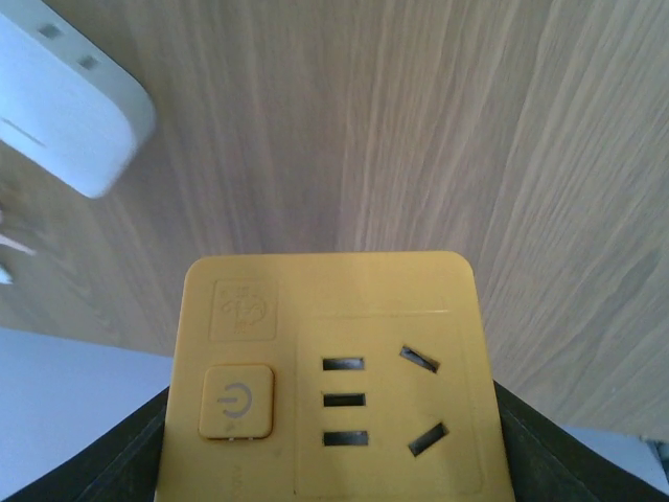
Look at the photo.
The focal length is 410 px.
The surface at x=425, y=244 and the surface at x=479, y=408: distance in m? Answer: roughly 0.107 m
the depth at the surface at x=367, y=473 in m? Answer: roughly 0.068 m
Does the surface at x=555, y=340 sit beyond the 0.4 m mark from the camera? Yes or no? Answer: no
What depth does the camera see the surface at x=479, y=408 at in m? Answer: roughly 0.072 m
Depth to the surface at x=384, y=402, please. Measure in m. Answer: roughly 0.072 m
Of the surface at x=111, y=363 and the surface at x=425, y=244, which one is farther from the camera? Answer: the surface at x=111, y=363
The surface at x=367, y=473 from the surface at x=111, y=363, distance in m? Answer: roughly 0.345 m
